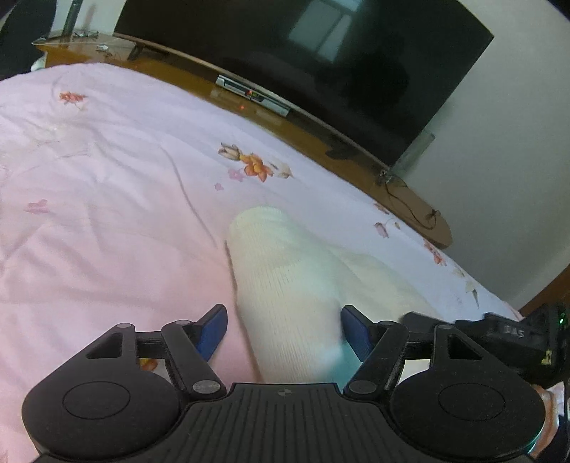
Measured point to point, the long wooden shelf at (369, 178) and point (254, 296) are 78.5 cm apart.
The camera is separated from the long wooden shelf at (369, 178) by 83.1 cm.
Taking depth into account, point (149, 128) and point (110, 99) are 8.8 cm apart.
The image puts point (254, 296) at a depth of 15.0 cm.
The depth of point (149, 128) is 24.5 cm.
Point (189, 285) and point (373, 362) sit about 12.7 cm from each other.
